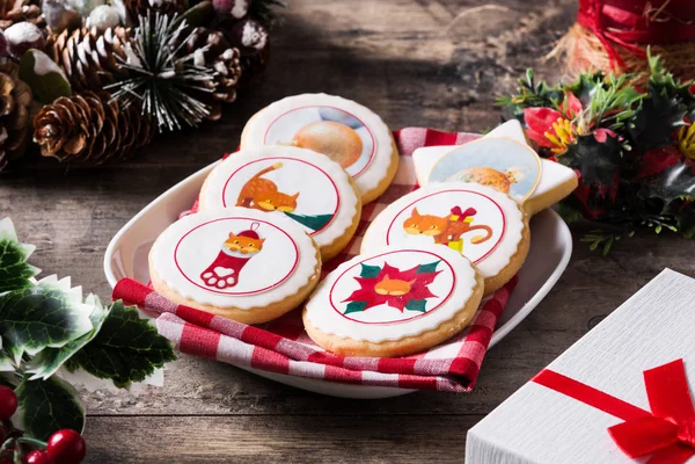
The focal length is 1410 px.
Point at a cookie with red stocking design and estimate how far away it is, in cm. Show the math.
Location: (235, 263)
Opposite edges: (150, 259), (320, 268)
Span in pixels = sqrt((320 - 150)^2 + (268 - 259)^2) = 170 px
Real span: about 7.1 cm
Depth = focal length * real span / span in pixels = 1410 * 7.1 / 170 = 58.9 cm
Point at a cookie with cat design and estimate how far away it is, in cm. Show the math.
Location: (393, 302)
Opposite edges: (305, 323), (481, 281)
Span in pixels = sqrt((481 - 305)^2 + (323 - 281)^2) = 181 px
Real span: about 7.2 cm
Depth = focal length * real span / span in pixels = 1410 * 7.2 / 181 = 56.1 cm
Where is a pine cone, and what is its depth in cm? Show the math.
Location: (90, 129)
Opposite edges: (34, 128), (154, 129)
Span in pixels = sqrt((154 - 34)^2 + (129 - 128)^2) = 120 px
Real span: about 5.9 cm
Depth = focal length * real span / span in pixels = 1410 * 5.9 / 120 = 69.3 cm
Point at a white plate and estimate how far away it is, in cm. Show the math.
Location: (188, 191)
Opposite edges: (108, 251), (549, 289)
Span in pixels = sqrt((549 - 108)^2 + (289 - 251)^2) = 443 px
Real span: about 19.3 cm
Depth = focal length * real span / span in pixels = 1410 * 19.3 / 443 = 61.4 cm
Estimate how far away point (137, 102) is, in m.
0.72
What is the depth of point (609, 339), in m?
0.53
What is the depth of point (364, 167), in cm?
65.6
